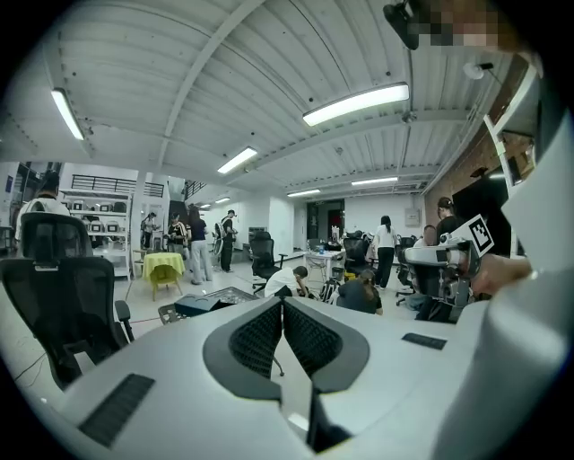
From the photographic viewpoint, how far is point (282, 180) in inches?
173.00

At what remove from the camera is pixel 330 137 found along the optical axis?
6.375 feet

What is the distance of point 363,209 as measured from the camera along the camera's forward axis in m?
4.878

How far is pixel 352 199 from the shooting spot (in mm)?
5104

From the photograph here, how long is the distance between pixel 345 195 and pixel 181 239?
5.482m

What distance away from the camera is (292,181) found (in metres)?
4.517

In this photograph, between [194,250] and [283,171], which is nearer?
[194,250]

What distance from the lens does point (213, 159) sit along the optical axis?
2.869 metres

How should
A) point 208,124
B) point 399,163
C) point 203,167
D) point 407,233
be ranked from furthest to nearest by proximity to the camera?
point 407,233
point 203,167
point 399,163
point 208,124

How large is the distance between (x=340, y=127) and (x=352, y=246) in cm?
232.6

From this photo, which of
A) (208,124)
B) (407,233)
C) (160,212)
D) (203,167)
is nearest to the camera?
(208,124)

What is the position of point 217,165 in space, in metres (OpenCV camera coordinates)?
(-1.806, -1.729, 3.196)

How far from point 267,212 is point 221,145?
2623 mm

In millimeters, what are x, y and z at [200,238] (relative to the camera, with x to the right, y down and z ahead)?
(-1756, 166, 2542)

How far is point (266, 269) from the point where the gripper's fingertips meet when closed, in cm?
245.7

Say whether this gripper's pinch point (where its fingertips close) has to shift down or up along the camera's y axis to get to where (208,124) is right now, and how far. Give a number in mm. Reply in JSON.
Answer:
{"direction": "up", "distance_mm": 1804}

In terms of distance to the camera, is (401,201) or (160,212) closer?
(401,201)

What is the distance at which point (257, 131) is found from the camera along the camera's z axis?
203.5cm

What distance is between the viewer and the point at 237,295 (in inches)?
38.99

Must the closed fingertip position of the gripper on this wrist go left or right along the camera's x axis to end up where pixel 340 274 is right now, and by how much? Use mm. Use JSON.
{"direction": "right", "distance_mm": 1308}

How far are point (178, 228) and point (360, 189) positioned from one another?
5.605 m

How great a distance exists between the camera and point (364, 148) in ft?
7.649

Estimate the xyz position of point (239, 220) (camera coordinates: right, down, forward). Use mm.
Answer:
(-1862, -410, 5396)

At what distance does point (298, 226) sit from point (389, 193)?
3.927 metres

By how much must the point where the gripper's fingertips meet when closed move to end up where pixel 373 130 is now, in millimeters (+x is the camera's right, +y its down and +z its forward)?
(1319, -1556, 1440)

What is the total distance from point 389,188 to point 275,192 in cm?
418.3

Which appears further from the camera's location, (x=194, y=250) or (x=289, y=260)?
(x=289, y=260)
